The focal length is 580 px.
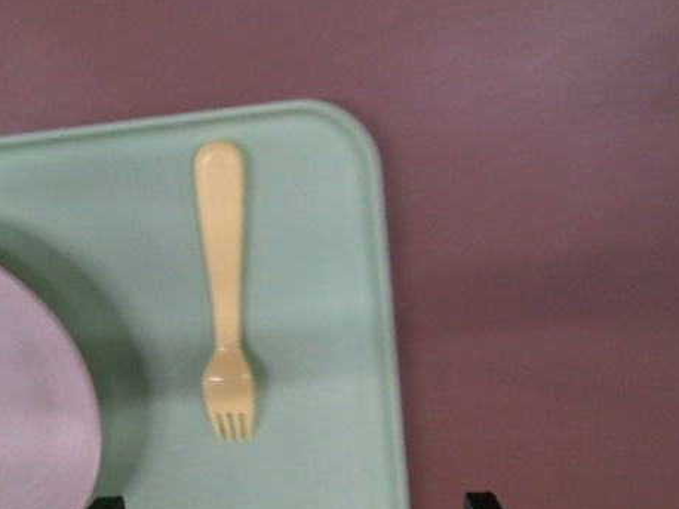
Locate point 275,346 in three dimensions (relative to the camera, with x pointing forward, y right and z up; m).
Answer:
(0.299, -0.034, -0.048)

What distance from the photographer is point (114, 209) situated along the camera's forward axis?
0.924ft

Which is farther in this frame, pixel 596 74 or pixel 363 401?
pixel 363 401

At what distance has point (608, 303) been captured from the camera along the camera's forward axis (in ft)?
0.973

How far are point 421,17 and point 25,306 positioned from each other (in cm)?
23.8

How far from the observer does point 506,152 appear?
27.9 cm

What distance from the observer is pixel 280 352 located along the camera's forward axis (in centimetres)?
29.9

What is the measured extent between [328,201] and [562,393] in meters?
0.165

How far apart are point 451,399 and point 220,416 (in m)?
0.126

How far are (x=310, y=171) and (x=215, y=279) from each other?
0.072 meters

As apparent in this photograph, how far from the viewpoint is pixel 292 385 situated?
0.996 feet

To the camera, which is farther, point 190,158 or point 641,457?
point 641,457

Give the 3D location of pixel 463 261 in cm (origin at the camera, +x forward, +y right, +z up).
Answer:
(29.1, 6.2, -0.4)

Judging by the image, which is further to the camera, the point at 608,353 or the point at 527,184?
the point at 608,353

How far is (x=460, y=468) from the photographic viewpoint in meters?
0.318

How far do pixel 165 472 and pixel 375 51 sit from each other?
0.249 m

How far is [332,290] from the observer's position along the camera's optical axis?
0.958 ft

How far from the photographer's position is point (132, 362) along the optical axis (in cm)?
30.0

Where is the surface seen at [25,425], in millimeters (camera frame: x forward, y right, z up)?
(305, -172, -93)

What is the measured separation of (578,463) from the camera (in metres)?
0.318

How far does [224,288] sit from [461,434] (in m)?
0.152
